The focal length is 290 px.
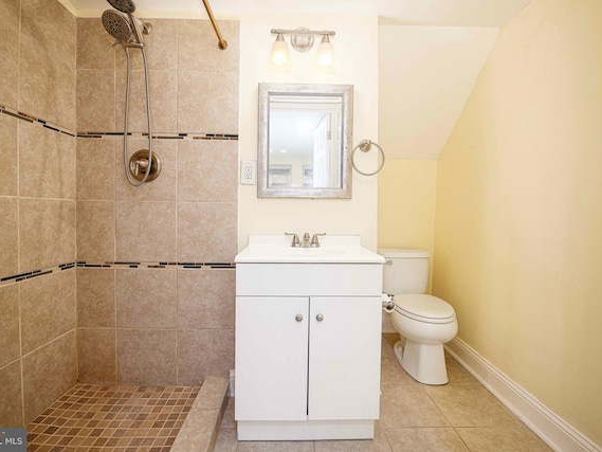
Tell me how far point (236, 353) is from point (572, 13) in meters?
1.99

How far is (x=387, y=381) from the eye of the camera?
1716 millimetres

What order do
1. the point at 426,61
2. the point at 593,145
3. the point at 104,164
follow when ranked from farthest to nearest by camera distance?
the point at 426,61 → the point at 104,164 → the point at 593,145

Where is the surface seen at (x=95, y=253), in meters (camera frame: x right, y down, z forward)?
(-1.12, 0.15, 1.52)

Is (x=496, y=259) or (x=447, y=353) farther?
(x=447, y=353)

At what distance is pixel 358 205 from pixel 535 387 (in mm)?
1179

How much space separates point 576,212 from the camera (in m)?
1.20

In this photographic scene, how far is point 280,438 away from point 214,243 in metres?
0.97

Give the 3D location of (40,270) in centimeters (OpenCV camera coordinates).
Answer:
(-121, 21, 129)

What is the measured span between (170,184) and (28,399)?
1146 mm

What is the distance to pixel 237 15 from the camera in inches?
60.2

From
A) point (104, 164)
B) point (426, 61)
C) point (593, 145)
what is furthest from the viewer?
point (426, 61)

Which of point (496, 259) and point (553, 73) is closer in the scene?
point (553, 73)

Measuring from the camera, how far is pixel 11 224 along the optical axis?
1.14 metres

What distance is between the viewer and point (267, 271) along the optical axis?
1.17 m

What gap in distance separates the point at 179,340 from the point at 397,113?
2.00 meters

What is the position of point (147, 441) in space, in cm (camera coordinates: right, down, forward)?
(-64, 90, 117)

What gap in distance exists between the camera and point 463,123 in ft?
6.40

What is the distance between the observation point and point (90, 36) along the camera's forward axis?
1.48 m

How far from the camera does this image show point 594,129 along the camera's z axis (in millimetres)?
1139

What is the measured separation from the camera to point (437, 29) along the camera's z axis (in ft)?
5.48

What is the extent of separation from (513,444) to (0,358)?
7.10 ft

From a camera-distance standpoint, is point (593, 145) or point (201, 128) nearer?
point (593, 145)
